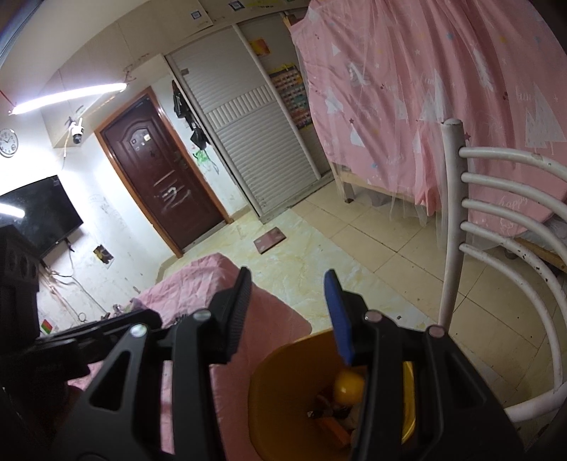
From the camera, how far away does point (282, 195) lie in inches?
87.60

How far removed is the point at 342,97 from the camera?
3.707 feet

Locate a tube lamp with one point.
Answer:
(69, 96)

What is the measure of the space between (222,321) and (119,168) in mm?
2898

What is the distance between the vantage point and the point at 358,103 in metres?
1.065

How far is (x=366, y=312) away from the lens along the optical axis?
0.080 metres

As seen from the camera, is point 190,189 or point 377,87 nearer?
point 377,87

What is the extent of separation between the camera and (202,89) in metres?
1.603

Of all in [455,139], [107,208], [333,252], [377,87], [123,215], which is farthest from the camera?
[123,215]

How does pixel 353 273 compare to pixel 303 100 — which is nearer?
pixel 353 273

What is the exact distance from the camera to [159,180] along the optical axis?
2347mm

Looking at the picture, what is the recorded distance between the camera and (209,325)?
0.073 m

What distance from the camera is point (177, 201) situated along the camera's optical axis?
2499 mm

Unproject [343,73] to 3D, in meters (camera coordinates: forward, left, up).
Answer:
(1.027, -0.331, 0.881)

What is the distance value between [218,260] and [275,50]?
2.270 metres

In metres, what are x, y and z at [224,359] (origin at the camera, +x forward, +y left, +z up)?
(0.065, 0.023, -0.049)

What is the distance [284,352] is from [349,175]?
1.441 m

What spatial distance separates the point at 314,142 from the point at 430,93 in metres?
1.602
